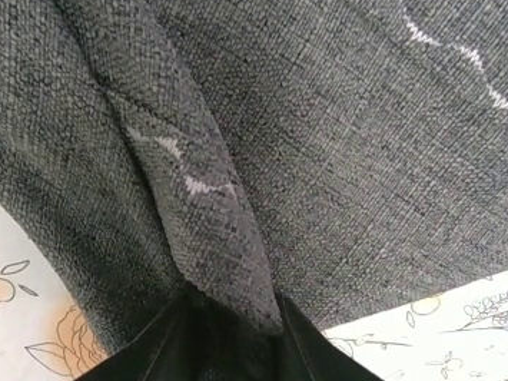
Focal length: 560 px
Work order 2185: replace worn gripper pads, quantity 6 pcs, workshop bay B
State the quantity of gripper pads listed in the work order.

The work order lists 6 pcs of gripper pads.

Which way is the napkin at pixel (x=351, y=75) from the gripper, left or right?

right

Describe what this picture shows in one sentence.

A dark gripper is at the edge of a folded, dark grey woven cloth with thin pale jagged lines, which lies on a white surface printed with flowers and leaves.

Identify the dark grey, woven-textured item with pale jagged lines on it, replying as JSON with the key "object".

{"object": "cloth"}

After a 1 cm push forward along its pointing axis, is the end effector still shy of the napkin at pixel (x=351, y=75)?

yes

